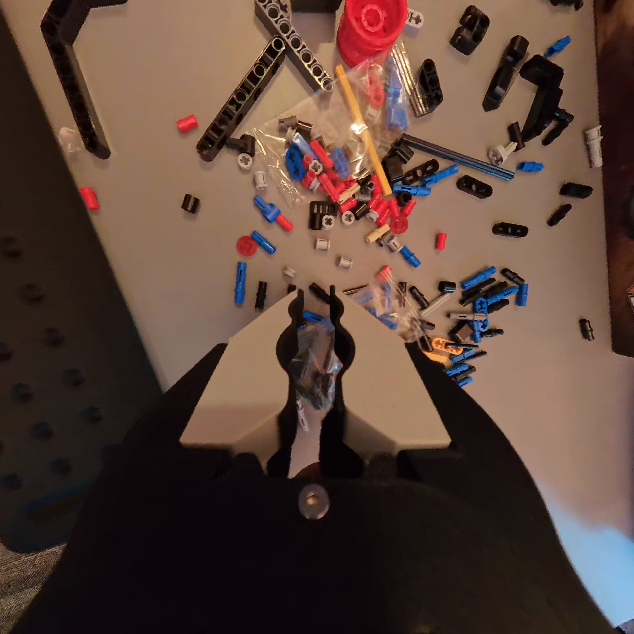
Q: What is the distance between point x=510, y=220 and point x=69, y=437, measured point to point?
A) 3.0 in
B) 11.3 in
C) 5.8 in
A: B
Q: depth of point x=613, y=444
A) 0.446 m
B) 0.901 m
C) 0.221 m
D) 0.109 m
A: C
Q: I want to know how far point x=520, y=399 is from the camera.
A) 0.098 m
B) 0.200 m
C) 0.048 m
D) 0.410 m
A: B
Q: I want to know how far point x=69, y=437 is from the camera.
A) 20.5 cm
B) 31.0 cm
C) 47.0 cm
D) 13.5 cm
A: D
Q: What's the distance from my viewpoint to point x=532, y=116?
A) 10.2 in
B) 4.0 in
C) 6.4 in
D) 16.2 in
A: C
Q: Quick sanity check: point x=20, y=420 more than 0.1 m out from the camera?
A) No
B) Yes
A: B
